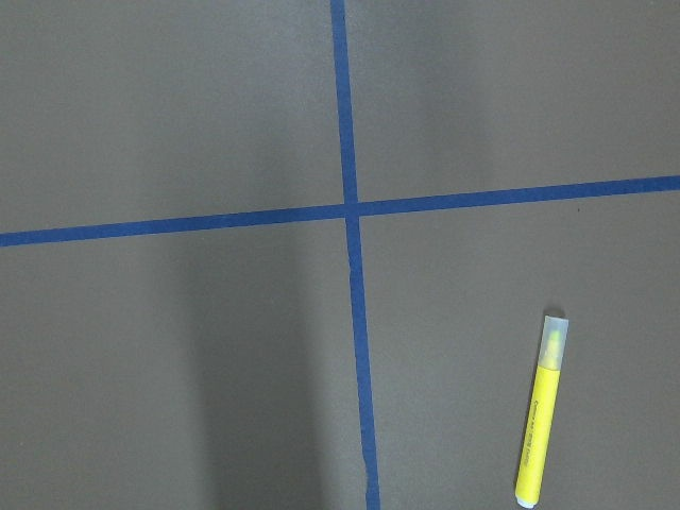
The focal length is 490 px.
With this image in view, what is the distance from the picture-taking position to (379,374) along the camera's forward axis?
0.358 metres

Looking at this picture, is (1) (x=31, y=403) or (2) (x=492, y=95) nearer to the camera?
(2) (x=492, y=95)

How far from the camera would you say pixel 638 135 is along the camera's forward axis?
1.126 feet

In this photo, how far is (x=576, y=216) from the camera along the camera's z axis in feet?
1.137

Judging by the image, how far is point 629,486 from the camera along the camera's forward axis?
349 millimetres

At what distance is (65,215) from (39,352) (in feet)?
0.351

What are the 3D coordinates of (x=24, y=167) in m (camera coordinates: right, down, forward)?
(-0.240, -0.065, 0.372)

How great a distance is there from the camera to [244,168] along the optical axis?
14.20 inches

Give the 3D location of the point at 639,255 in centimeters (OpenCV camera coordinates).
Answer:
(21.1, 0.2, 34.5)

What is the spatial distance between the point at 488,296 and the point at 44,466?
0.362 m

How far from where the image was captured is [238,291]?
36.3cm

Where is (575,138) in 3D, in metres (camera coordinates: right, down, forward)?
(0.166, -0.081, 0.346)

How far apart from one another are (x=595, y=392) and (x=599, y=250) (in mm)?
102

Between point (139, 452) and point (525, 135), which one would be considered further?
point (139, 452)

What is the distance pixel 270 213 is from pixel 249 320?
0.081m

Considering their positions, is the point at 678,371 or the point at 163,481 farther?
the point at 163,481

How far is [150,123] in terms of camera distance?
0.365 m

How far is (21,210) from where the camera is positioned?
1.223 feet

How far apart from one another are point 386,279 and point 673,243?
0.664ft

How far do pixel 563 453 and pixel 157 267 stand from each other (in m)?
0.326

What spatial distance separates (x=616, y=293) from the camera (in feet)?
1.136
